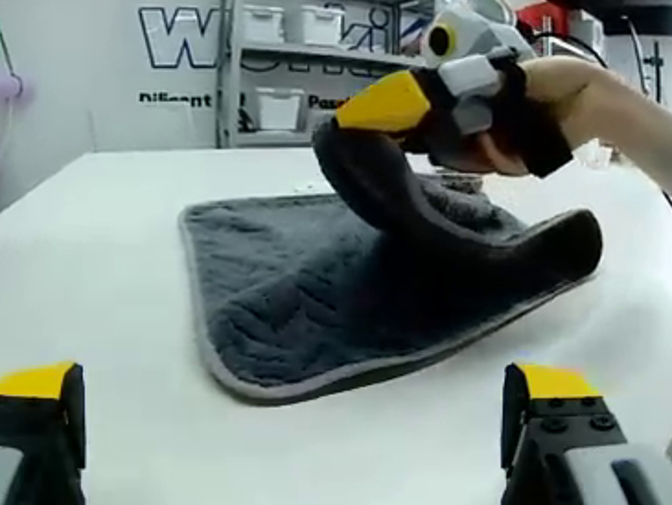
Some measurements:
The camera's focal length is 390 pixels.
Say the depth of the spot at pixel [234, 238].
Somewhere near 36.5 centimetres.

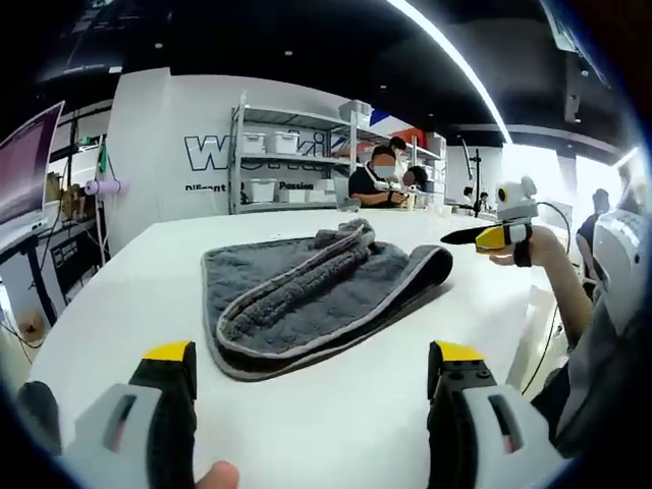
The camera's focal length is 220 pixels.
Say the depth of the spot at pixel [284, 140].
Somewhere near 231.7 centimetres.

